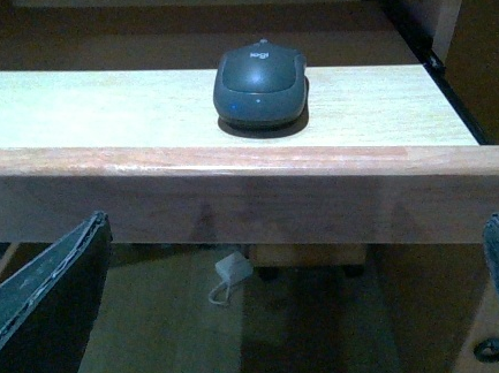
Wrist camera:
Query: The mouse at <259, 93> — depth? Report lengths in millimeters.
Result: Maybe 257 millimeters.
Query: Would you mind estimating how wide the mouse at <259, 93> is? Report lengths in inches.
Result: Just about 2.1 inches.
